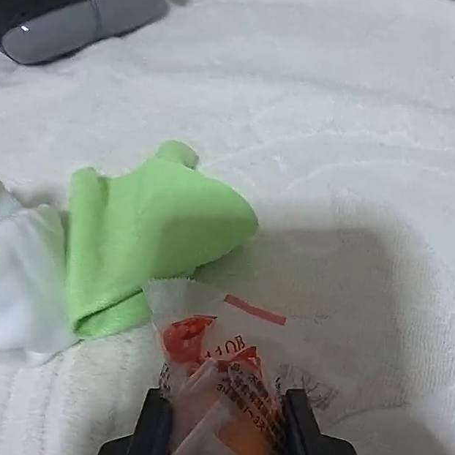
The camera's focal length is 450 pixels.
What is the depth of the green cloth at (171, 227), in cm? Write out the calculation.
Actual size ≈ 6.5 cm
Opposite edges: (65, 261), (248, 204)
Size in pixels = √((248 − 65)² + (261 − 204)²) = 192 px
Depth = focal length × actual size ÷ size in pixels = 450 × 6.5 ÷ 192 = 15.2 cm
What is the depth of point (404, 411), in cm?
13.0
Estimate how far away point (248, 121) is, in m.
0.214
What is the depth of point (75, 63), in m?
0.277
